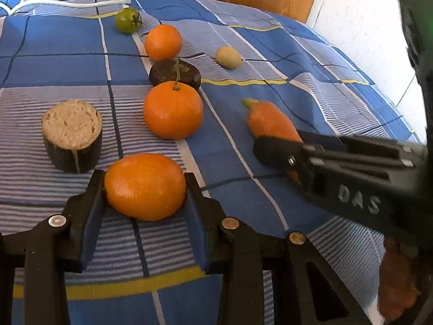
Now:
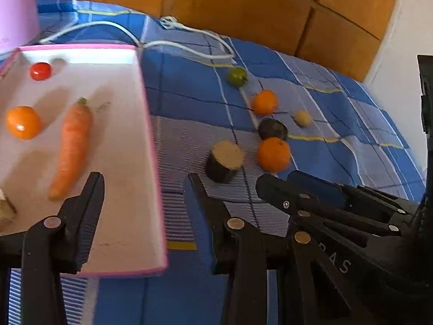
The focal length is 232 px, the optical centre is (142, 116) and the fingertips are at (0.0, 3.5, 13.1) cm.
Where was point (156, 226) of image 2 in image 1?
out of view
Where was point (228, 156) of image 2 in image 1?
[69, 126]
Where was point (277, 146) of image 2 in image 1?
[171, 93]
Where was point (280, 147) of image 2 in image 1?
[177, 93]
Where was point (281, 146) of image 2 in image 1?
[179, 92]
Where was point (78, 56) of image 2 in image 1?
out of view
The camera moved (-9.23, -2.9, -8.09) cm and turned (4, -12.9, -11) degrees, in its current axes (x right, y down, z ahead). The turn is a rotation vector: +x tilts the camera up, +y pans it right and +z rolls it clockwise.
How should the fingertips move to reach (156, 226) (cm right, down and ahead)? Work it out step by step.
Match in image 1: out of view, so can't triangulate
Depth by eye ≈ 15.1 cm
Right of the camera ≈ 1.0 cm
Down from the camera ≈ 7.7 cm
From the fingertips = (right, down, depth) - fingertips = (1.0, 7.7, 15.1) - (0.0, 3.5, 13.1) = (1.0, 4.2, 2.0) cm
Is that point where the fingertips would close? no
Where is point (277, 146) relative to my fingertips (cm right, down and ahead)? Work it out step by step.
Match in image 1: (171, 93)
Lens distortion: too large to triangulate
Depth by eye ≈ 21.6 cm
Right of the camera ≈ 14.4 cm
Down from the camera ≈ 3.1 cm
From the fingertips = (right, down, depth) - fingertips = (14.4, 3.1, 21.6) - (0.0, 3.5, 13.1) = (14.4, -0.4, 8.5) cm
Is that point where the fingertips would close? no
